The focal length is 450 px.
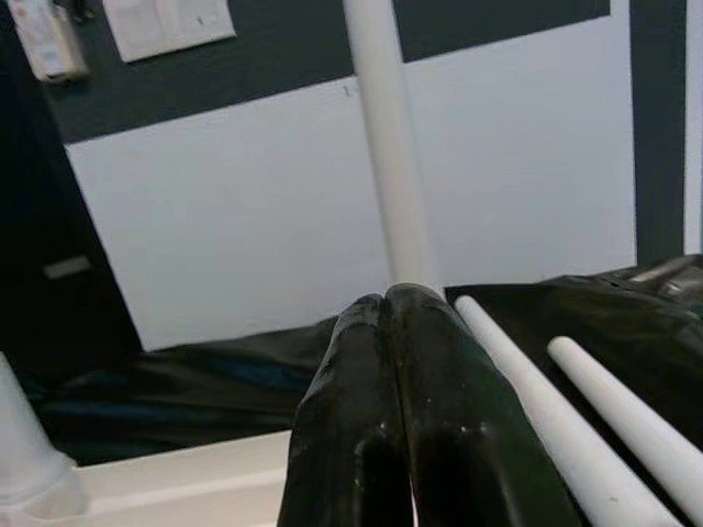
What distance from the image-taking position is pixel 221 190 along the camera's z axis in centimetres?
58.3

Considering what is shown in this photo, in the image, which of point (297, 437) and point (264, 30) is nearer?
point (297, 437)

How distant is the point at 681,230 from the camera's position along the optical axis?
1.947 ft

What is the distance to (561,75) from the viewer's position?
547mm

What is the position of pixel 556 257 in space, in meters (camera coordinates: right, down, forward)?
(0.282, -0.003, 0.616)

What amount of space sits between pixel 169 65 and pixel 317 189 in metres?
0.23

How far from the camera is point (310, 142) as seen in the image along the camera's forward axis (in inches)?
22.20

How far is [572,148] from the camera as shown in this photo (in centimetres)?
57.6

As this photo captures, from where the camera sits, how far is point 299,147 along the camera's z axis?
22.31 inches

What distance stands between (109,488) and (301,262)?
33.8 centimetres

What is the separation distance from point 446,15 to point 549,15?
11.9 centimetres

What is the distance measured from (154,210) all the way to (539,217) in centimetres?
51.8

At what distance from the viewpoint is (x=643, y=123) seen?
558mm

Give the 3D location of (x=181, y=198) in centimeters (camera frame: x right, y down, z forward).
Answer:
(-22.6, -8.1, 58.7)

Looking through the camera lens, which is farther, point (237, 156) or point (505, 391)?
point (237, 156)

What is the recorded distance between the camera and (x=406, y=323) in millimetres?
74

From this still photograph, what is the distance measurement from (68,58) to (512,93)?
53.9cm

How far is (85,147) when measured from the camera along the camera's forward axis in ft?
1.88

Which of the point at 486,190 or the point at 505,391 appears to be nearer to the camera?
the point at 505,391

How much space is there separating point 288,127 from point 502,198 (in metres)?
0.29

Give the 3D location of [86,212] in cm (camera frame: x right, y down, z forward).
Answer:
(-36.0, -6.3, 59.8)
